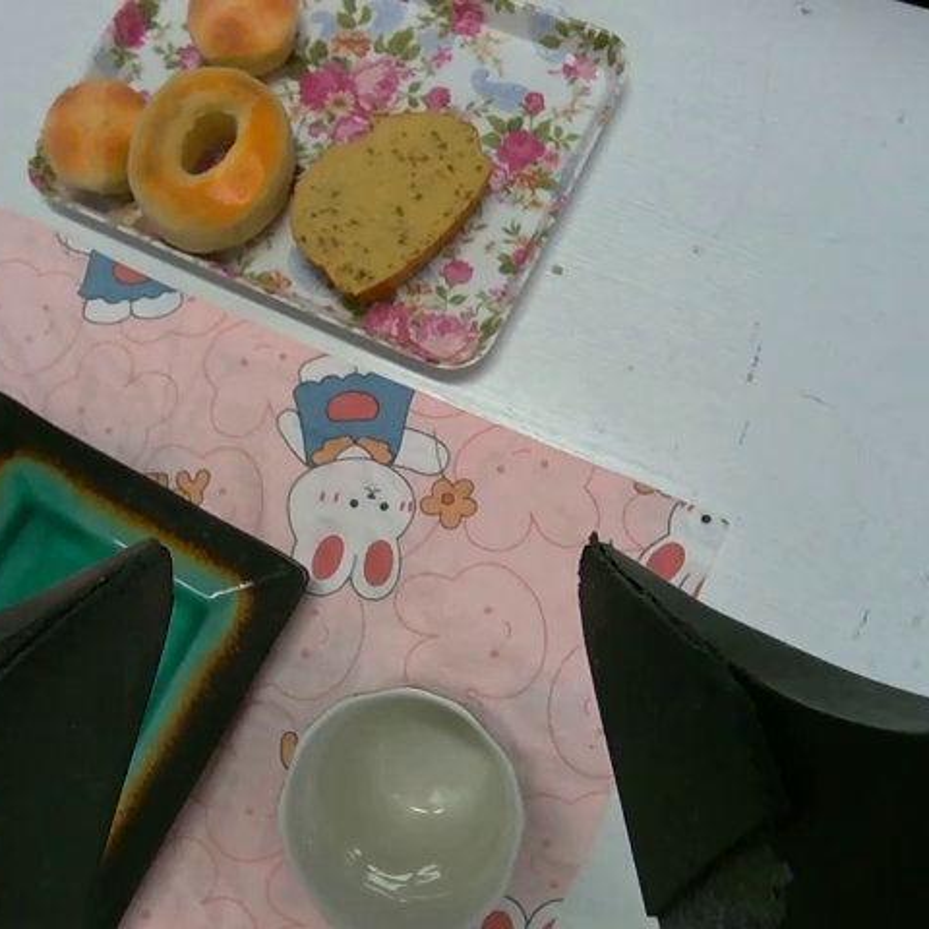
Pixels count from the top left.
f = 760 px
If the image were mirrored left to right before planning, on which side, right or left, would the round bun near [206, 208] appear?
right
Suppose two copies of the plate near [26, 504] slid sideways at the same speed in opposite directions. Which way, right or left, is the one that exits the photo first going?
left
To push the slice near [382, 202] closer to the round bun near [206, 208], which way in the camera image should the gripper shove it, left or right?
left
